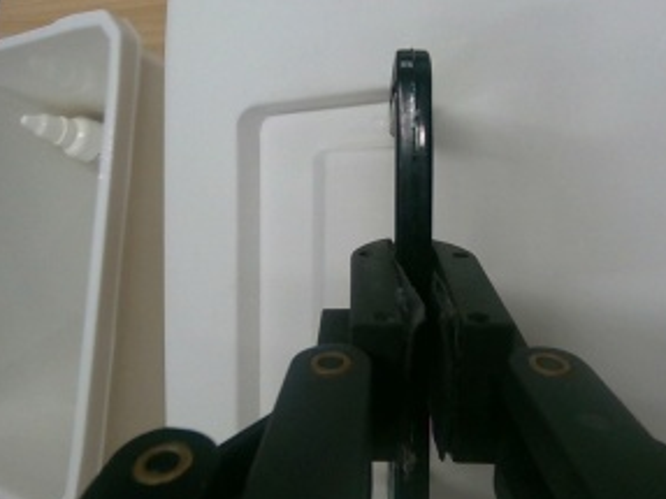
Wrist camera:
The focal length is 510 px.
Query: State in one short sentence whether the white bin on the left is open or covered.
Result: The white bin is open at the top.
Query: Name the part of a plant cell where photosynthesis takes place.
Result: The chloroplast
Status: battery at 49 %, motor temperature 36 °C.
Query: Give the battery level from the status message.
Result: 49 %
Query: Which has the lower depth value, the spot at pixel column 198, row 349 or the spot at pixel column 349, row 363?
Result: The spot at pixel column 349, row 363.
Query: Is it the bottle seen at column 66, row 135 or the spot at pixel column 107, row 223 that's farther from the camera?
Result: The bottle seen at column 66, row 135.
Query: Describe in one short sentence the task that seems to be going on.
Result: The gripper seems to be picking up or moving an object over a white surface.
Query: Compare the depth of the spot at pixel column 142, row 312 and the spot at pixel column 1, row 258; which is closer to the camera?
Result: The spot at pixel column 142, row 312.
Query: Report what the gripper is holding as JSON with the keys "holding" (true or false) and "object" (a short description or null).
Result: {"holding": true, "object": "thin, dark, glossy object with a rounded end"}
